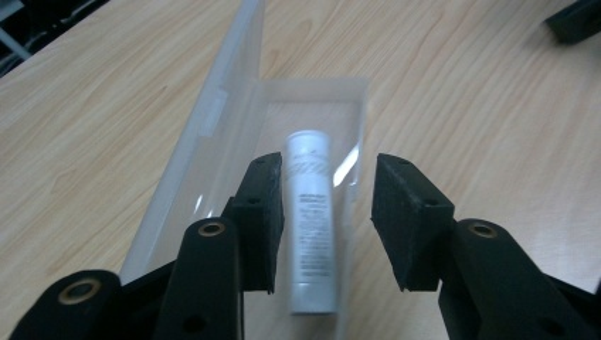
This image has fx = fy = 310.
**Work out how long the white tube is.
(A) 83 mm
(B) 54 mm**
(A)

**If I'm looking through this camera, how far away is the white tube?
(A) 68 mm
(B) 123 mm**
(B)

